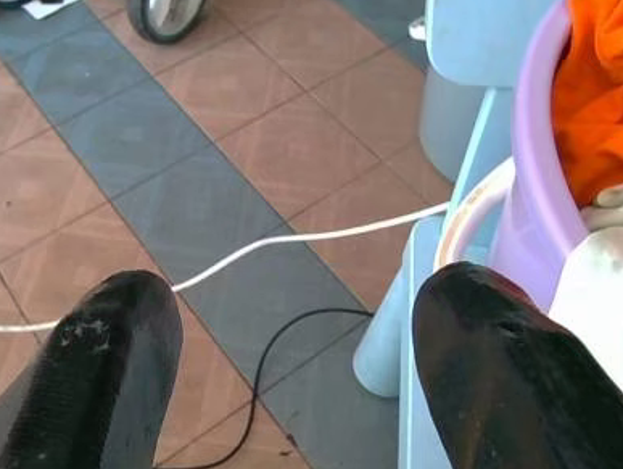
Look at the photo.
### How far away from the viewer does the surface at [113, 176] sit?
103.6 centimetres.

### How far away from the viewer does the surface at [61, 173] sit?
103.3 centimetres.

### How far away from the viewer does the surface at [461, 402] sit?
8.7 centimetres.

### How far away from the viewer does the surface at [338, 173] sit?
105.7 centimetres.

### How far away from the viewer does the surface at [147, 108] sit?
111.1 centimetres.

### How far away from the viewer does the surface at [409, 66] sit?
118.7 centimetres.

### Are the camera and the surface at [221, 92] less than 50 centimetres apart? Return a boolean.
False

